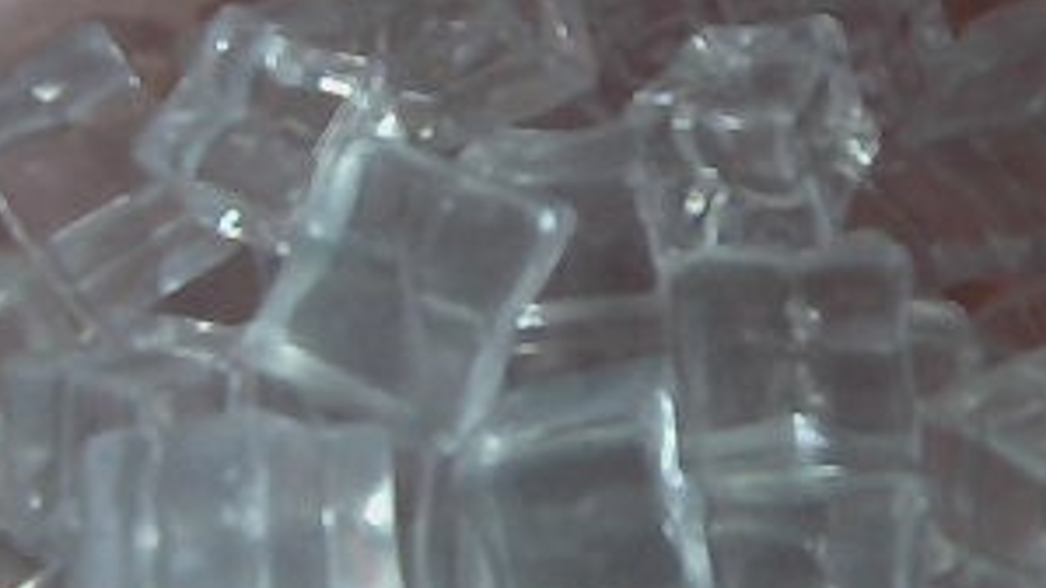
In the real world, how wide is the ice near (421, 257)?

about 2.3 cm

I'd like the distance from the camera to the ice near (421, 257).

about 15.5 cm

